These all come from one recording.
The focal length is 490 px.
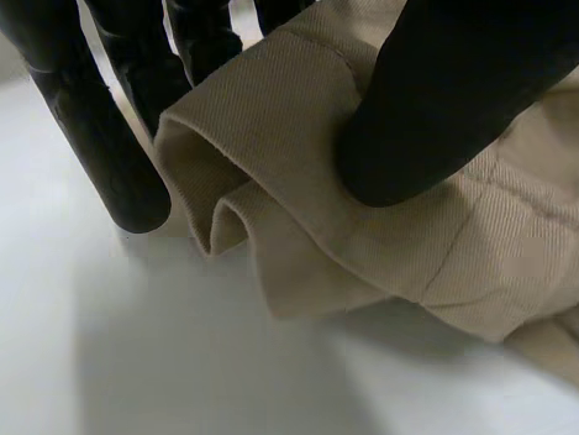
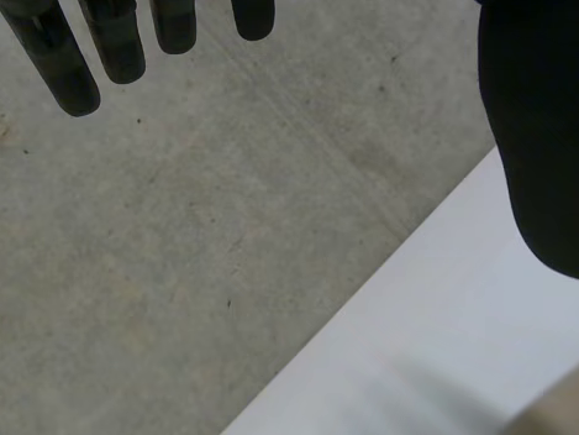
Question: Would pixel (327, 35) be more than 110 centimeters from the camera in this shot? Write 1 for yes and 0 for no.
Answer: 0

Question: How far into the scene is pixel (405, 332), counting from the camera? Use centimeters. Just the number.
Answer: 44.3

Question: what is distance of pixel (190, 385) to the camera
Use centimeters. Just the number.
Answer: 54.7

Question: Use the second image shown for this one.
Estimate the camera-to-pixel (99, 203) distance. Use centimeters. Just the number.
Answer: 52.0

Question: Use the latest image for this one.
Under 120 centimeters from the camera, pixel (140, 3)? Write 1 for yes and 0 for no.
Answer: 1

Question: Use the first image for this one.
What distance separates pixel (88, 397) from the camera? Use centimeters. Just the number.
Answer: 25.2

